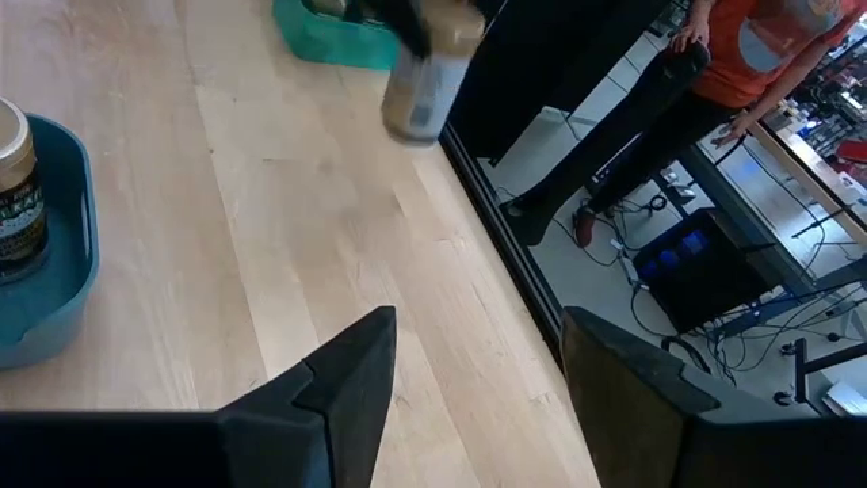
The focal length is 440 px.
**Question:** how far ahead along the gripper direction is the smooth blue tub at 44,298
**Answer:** 0.156m

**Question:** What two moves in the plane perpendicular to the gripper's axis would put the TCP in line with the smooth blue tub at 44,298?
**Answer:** 0.266m to the left; 0.075m down

